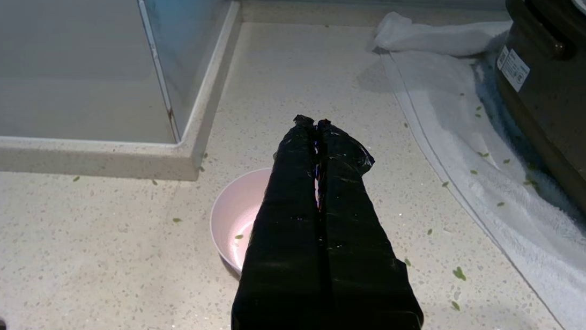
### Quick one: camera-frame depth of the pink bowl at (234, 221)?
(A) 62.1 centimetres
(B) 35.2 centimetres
B

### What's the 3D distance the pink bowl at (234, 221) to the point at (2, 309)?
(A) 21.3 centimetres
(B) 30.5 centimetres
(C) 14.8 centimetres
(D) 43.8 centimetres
A

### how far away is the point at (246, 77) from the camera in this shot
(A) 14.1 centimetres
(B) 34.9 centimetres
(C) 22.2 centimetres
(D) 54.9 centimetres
D

